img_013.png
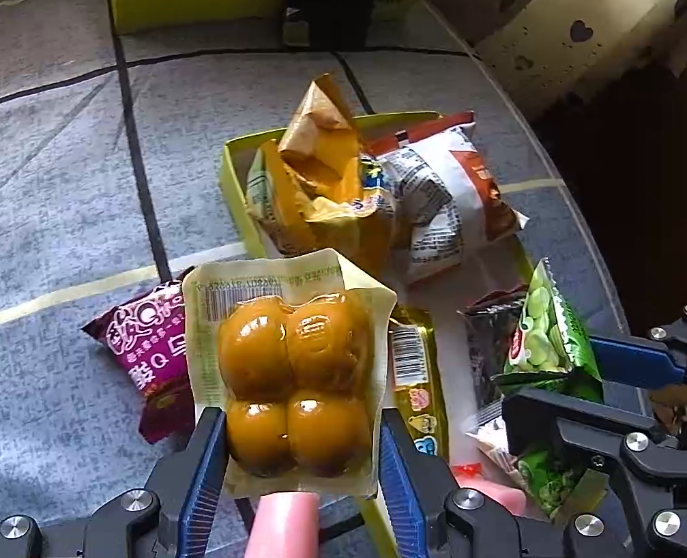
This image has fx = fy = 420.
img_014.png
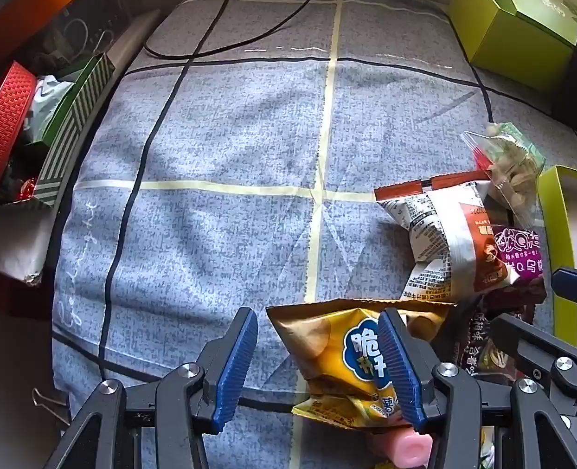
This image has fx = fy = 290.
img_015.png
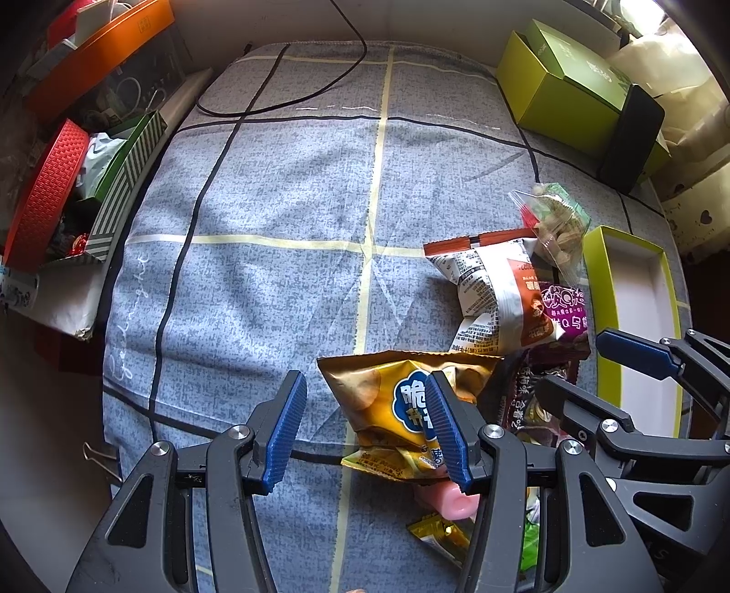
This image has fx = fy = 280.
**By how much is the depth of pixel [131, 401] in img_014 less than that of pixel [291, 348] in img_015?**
0.122 m

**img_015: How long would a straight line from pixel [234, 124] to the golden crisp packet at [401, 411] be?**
0.331 m

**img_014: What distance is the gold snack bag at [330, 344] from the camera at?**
0.142 m

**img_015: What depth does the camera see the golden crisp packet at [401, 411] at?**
0.145 m

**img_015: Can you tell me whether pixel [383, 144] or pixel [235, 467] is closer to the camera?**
pixel [235, 467]

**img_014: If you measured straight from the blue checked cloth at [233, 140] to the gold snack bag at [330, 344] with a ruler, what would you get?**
0.179 m

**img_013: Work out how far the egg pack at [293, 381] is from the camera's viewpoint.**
0.106 m

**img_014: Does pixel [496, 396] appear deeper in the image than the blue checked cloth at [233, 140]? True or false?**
false

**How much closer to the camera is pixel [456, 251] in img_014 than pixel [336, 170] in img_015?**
0.092 m

